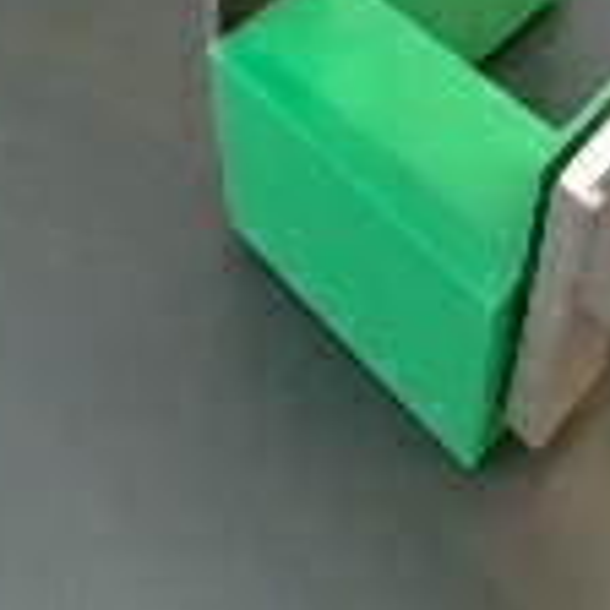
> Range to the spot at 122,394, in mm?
150
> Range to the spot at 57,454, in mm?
143
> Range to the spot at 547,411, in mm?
134
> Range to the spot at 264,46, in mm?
156
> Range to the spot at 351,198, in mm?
140
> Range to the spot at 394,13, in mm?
160
